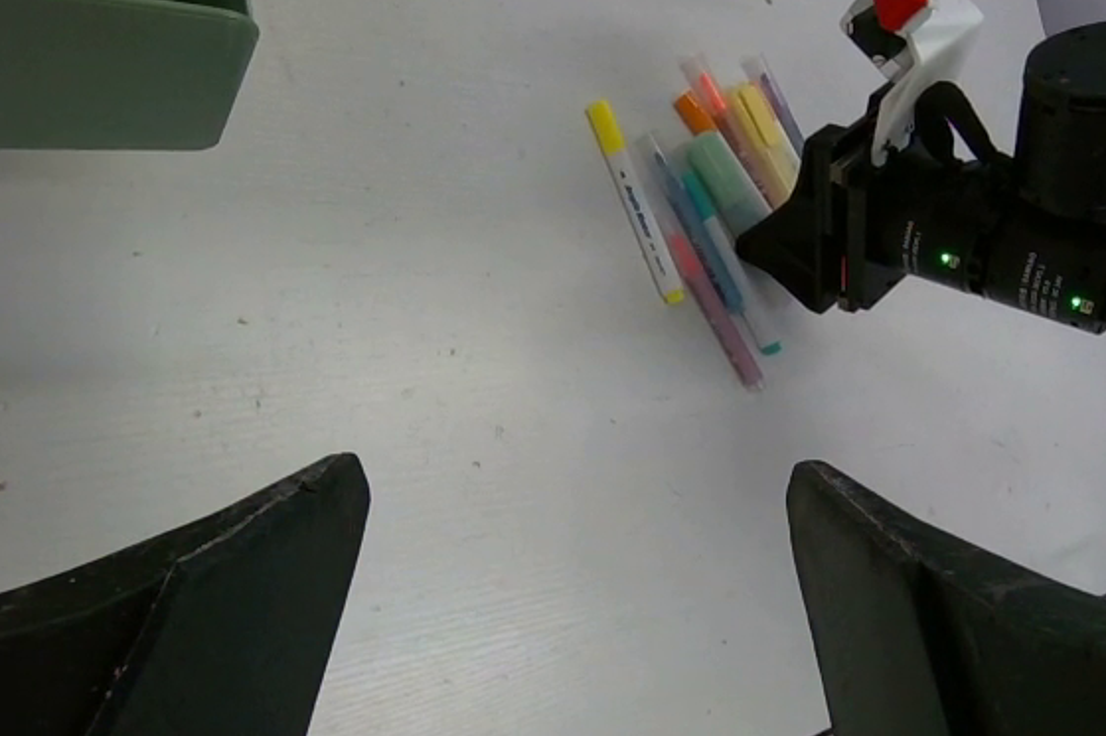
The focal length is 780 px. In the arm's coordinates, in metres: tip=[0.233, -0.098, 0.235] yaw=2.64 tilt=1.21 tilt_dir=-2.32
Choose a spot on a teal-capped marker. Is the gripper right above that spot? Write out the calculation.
Teal-capped marker: pixel (755, 312)
Where the gripper would land: (315, 534)
Gap right in the image ~ 0.243 m
Gap up in the image ~ 0.143 m
Image right, in the arm's axes = (cos(yaw), sin(yaw)) = (cos(2.64), sin(2.64)) = (-0.877, 0.481)
Image up, in the arm's axes = (-sin(yaw), cos(yaw)) = (-0.481, -0.877)
Move = gap right * image right + gap up * image up = 0.243 * (-0.877, 0.481) + 0.143 * (-0.481, -0.877) = (-0.282, -0.009) m
Target = tip + move = (0.233, -0.098) + (-0.282, -0.009) = (-0.049, -0.107) m
Length of the move = sqrt((-0.282)**2 + (-0.009)**2) = 0.282 m
Lined up (within 0.02 m)? 0.282 >= 0.02, so no
